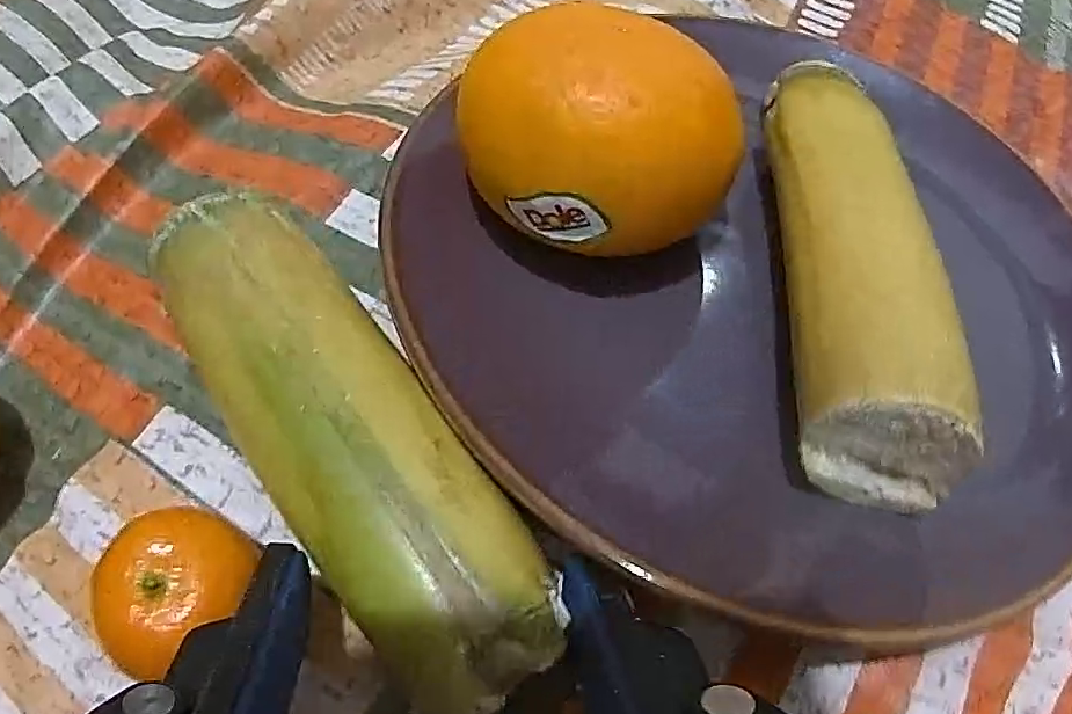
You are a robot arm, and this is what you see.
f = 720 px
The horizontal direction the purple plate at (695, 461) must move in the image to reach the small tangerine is left.
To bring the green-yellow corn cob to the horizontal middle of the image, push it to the right.
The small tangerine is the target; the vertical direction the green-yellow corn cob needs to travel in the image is down.
